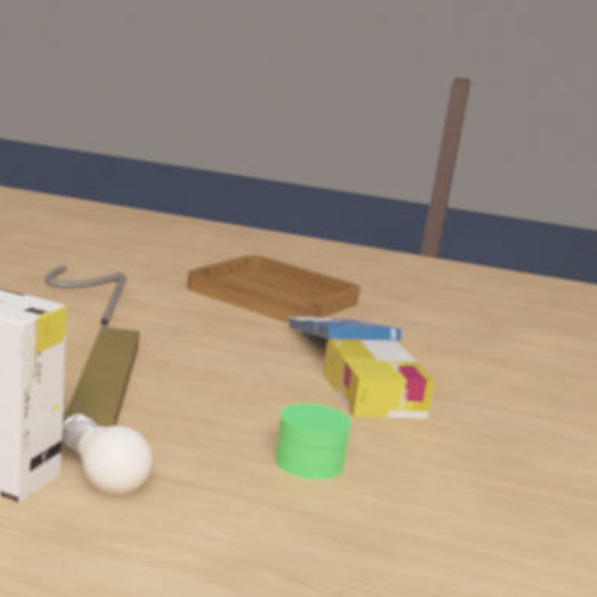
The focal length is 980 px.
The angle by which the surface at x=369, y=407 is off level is 90 degrees.
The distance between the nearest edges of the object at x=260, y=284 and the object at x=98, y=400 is 0.122 m.
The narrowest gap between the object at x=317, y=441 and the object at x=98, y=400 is 0.083 m.
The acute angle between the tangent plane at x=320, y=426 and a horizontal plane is 2 degrees.
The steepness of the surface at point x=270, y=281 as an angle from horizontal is 2 degrees.
